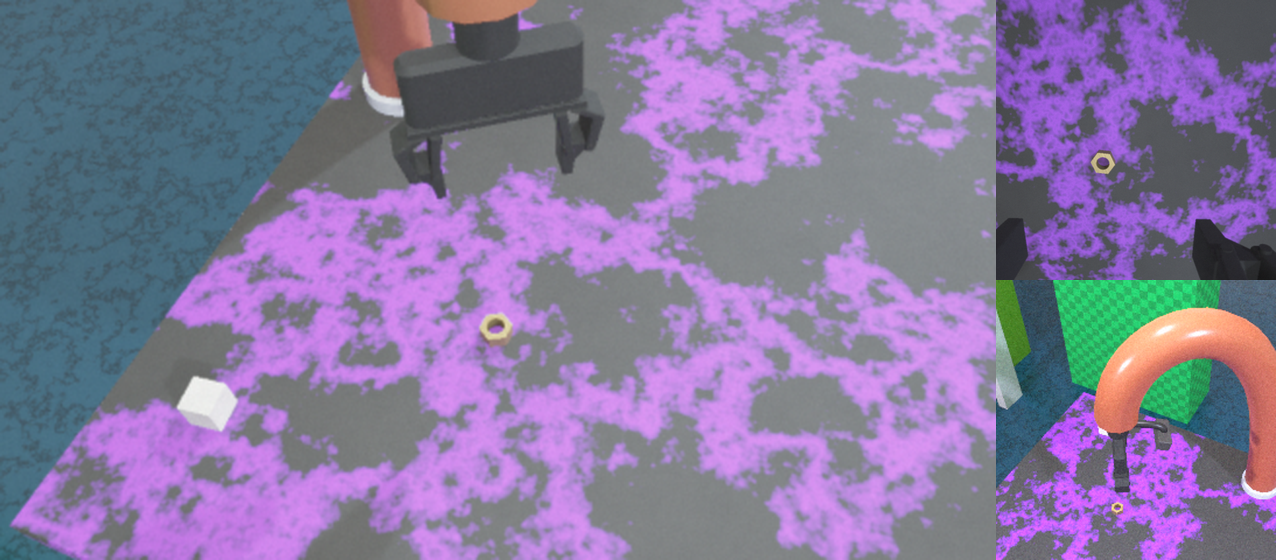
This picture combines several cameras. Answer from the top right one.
depth order the spot at pixel [1187, 71] vs the spot at pixel [1171, 245] - farther: the spot at pixel [1171, 245]
the nut located at [1100, 167] depth: 28.9 cm
nearer to lens (the spot at pixel [1116, 19] / the spot at pixel [1015, 191]): the spot at pixel [1116, 19]
distance the nut located at [1100, 167] to the spot at pixel [1269, 156]: 21.2 cm
distance the spot at pixel [1187, 71] to the spot at pixel [1110, 104]: 9.5 cm
depth to the spot at pixel [1224, 228]: 32.3 cm
the spot at pixel [1110, 104] depth from viewpoint: 27.8 cm
